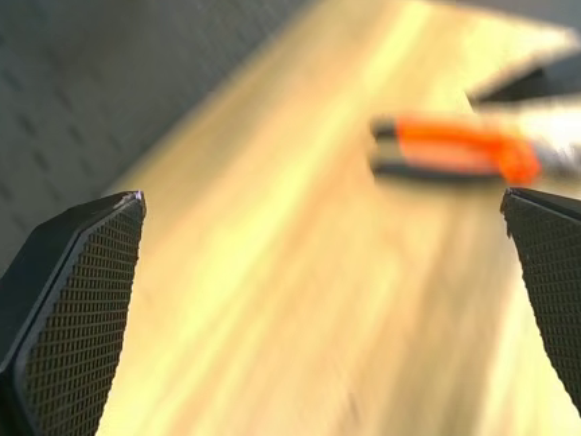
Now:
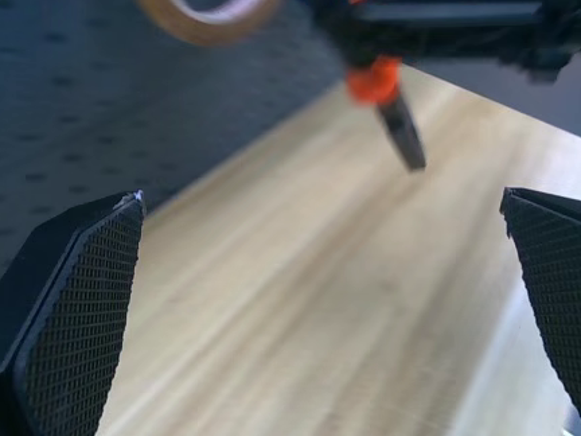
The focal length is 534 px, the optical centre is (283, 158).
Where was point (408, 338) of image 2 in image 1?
[422, 292]
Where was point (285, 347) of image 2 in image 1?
[288, 326]
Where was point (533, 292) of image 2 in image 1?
on the gripper
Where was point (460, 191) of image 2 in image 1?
[451, 118]
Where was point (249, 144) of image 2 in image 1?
[211, 99]
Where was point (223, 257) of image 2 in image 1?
[202, 233]
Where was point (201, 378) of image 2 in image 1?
[196, 379]
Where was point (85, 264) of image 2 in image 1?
on the gripper
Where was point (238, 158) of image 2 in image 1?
[201, 116]
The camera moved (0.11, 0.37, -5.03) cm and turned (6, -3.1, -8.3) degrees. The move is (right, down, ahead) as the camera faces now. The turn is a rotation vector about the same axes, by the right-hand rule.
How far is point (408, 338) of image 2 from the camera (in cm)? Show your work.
Match in image 1: (422, 292)
Lens distortion: small
With the camera's turn undone = (422, 292) rotated by (-6, 3.1, 8.3) degrees = (433, 378)
Disparity in y = 378 - 338 = 40 px
Pixels from centre = 378 - 158 = 220 px
Depth = (focal length × move down - pixels from centre × move ahead) / disparity = (534 × 0.37 - 220 × (-5.03)) / 40 = (197.58 - (-1106.6)) / 40 = 1304.18 / 40 = 32.6 cm
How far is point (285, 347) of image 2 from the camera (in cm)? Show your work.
Match in image 1: (288, 326)
Lens distortion: small
With the camera's turn undone = (288, 326) rotated by (-6, 3.1, 8.3) degrees = (288, 391)
Disparity in y = 391 - 347 = 44 px
Pixels from centre = 391 - 158 = 233 px
Depth = (focal length × move down - pixels from centre × move ahead) / disparity = (534 × 0.37 - 233 × (-5.03)) / 44 = (197.58 - (-1171.99)) / 44 = 1369.57 / 44 = 31.1 cm
